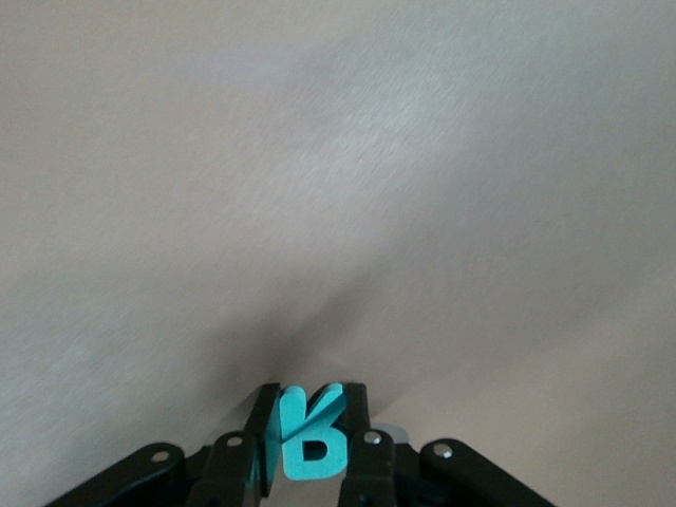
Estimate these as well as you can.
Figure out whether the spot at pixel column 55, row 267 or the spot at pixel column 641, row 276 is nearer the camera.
The spot at pixel column 55, row 267

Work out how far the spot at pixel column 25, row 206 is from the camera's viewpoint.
142 millimetres

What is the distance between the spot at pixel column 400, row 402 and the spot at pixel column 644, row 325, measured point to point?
118 millimetres

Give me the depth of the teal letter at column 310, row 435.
148 millimetres

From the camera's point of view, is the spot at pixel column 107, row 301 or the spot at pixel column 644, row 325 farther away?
The spot at pixel column 644, row 325

